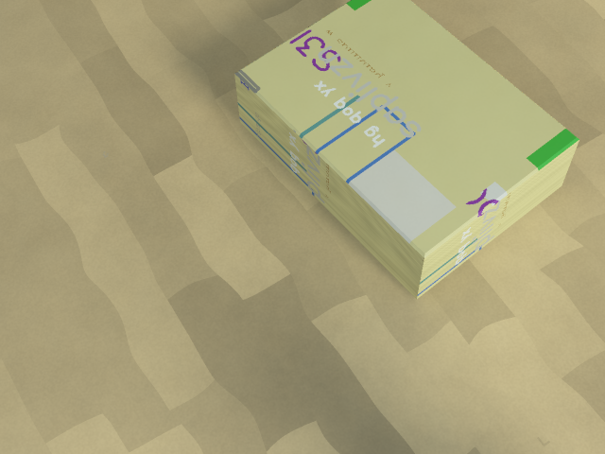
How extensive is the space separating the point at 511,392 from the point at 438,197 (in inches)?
2.42

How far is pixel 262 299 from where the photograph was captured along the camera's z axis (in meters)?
0.303

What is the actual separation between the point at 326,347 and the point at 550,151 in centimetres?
9.1

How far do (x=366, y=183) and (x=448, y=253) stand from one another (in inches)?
1.28

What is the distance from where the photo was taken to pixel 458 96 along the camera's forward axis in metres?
0.308

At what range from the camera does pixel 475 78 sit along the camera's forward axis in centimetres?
31.2

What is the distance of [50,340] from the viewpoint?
297mm

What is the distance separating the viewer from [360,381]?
0.947 ft

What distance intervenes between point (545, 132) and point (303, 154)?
0.076 meters

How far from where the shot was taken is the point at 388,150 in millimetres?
298

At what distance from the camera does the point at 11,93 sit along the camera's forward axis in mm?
347

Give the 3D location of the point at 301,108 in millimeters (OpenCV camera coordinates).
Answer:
(0, -38, 307)

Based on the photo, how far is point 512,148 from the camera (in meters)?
0.298

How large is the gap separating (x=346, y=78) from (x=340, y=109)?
13mm

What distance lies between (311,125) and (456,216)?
0.178 feet

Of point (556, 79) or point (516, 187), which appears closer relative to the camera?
point (516, 187)

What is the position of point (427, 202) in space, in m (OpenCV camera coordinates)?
(0.037, -0.007, 0.288)

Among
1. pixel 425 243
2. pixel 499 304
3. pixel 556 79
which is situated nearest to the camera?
pixel 425 243

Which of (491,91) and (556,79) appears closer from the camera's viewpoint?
(491,91)

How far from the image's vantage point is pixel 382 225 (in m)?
0.290

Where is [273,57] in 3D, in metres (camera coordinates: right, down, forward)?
(-0.009, -0.056, 0.318)

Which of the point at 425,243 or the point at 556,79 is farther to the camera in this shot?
the point at 556,79

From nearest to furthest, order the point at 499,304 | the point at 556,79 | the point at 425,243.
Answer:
1. the point at 425,243
2. the point at 499,304
3. the point at 556,79
